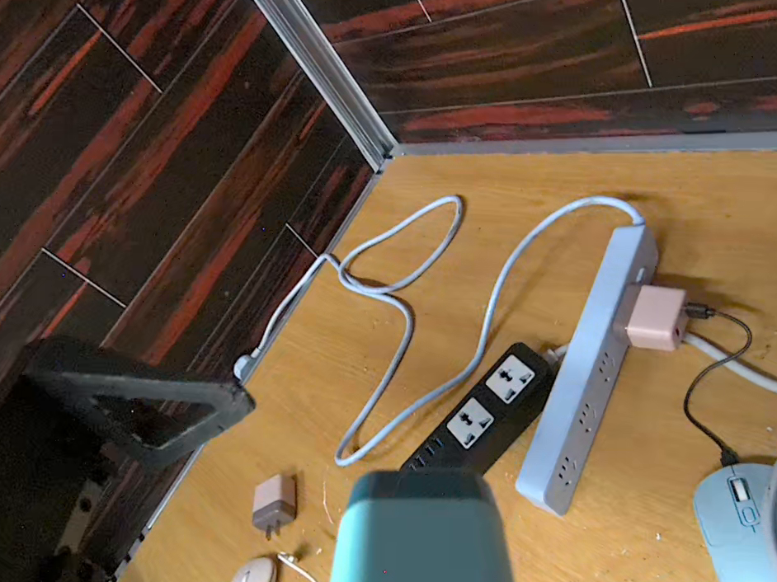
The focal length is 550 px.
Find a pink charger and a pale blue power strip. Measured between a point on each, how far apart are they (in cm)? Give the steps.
Pink charger: at (655, 319), depth ≈ 41.1 cm
Pale blue power strip: at (594, 372), depth ≈ 42.6 cm
Difference across the image ≈ 5.4 cm
Depth difference = 42.6 - 41.1 = 1.5 cm
Total distance = √(difference across the image² + depth difference²) = √(5.4² + 1.5²) = 5.6 cm
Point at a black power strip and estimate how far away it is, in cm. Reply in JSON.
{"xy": [484, 406], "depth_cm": 48.2}
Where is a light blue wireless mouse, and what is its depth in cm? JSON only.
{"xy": [755, 560], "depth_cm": 31.4}
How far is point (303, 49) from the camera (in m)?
0.775
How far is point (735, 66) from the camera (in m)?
0.468
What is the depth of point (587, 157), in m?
0.604
